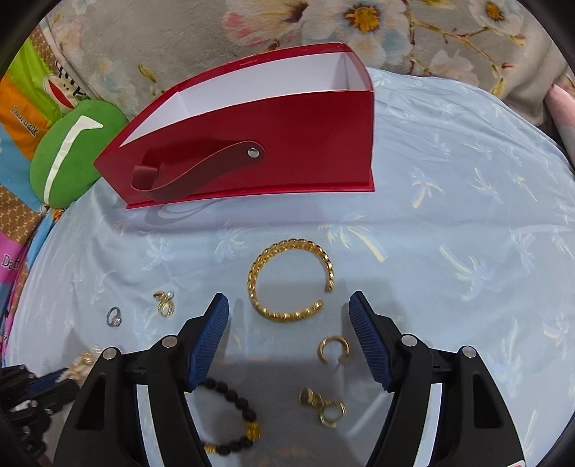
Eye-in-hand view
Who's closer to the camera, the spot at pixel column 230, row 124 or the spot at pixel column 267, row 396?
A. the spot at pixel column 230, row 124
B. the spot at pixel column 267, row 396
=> B.
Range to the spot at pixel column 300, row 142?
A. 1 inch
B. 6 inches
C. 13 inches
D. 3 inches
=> B.
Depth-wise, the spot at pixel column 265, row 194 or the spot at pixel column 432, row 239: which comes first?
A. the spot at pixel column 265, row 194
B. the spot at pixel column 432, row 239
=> B.
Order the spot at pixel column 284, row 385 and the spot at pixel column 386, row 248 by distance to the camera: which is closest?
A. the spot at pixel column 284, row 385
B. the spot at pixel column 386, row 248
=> A.
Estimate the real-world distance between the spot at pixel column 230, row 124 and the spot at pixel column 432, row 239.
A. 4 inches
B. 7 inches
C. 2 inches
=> B.
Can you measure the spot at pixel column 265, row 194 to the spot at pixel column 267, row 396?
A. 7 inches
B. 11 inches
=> A.
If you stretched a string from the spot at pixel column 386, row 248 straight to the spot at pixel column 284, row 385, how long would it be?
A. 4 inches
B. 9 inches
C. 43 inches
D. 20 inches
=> A.
